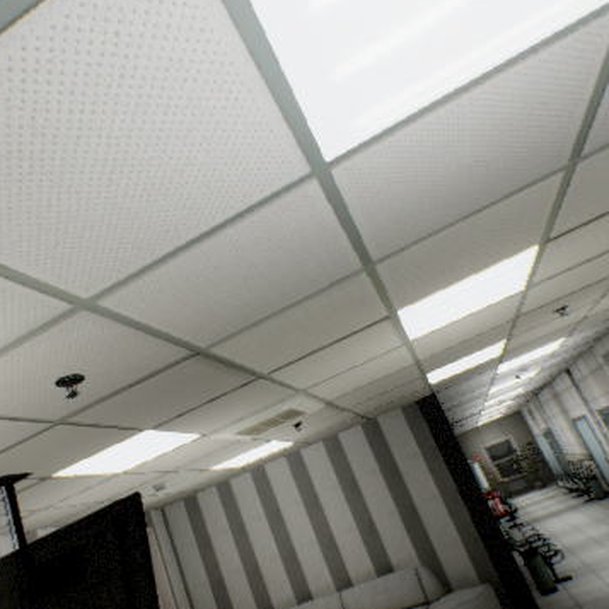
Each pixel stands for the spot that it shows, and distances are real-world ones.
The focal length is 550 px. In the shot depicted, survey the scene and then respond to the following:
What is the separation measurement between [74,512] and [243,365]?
4.06 meters

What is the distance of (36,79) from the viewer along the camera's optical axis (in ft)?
3.80

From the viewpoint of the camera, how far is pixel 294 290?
272 centimetres

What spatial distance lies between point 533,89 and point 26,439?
313 centimetres

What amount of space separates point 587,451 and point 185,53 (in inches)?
656

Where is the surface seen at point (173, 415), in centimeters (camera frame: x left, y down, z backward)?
(98, 83, -391)

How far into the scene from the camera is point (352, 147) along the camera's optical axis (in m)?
1.86

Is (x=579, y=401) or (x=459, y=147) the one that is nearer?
(x=459, y=147)

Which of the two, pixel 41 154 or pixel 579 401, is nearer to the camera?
pixel 41 154

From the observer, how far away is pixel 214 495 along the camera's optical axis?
29.1 feet

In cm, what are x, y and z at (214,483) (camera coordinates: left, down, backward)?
(149, 295, -854)

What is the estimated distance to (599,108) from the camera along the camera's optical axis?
232cm

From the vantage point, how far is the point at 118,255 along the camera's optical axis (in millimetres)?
1836

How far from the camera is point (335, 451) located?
8.53m

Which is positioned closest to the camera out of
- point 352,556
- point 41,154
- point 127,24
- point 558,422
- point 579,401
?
point 127,24

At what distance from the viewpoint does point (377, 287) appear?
320cm

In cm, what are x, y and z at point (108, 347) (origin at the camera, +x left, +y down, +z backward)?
(91, 20, -244)

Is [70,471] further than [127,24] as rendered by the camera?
Yes

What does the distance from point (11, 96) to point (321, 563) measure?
8.32 m

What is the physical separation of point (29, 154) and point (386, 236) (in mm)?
1635

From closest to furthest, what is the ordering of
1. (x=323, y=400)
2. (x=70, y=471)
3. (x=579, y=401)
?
(x=70, y=471) → (x=323, y=400) → (x=579, y=401)

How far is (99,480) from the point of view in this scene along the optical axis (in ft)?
16.4

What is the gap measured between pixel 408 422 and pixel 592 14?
7126 millimetres
